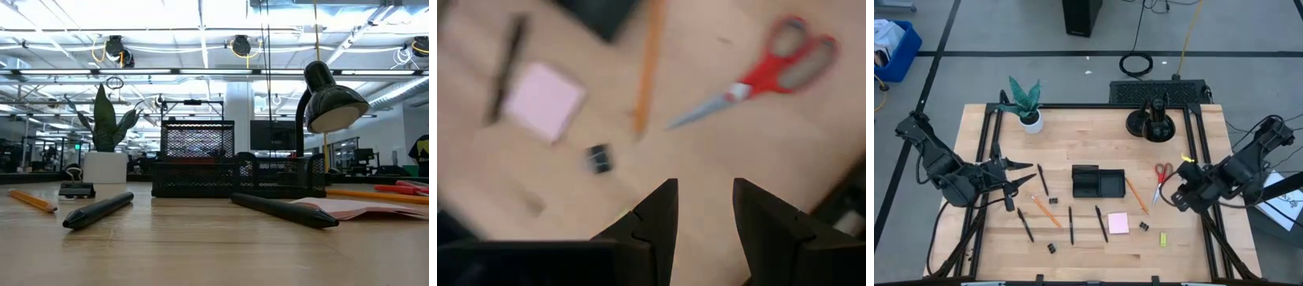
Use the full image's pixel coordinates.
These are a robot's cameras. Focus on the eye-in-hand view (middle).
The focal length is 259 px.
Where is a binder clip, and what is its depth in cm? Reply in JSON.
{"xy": [600, 158], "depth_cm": 31.0}
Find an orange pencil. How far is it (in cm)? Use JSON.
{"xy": [647, 64], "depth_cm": 29.9}
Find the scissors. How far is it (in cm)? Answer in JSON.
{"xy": [766, 72], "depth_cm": 27.7}
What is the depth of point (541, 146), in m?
0.32
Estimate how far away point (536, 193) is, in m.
0.33
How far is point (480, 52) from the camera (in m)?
0.32
